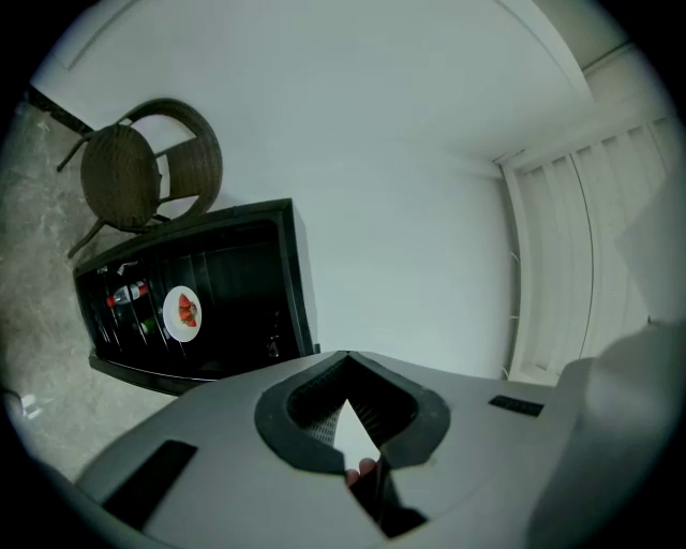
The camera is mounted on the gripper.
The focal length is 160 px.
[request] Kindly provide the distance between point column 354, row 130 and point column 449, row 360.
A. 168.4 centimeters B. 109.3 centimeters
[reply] A. 168.4 centimeters
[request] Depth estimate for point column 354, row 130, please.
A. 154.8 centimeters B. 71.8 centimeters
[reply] B. 71.8 centimeters
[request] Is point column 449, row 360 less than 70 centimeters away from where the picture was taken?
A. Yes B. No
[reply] B. No
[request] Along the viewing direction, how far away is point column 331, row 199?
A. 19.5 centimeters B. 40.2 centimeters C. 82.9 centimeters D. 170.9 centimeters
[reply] C. 82.9 centimeters
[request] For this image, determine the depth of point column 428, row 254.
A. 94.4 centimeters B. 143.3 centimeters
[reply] A. 94.4 centimeters
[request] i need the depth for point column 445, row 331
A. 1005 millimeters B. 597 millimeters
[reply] A. 1005 millimeters
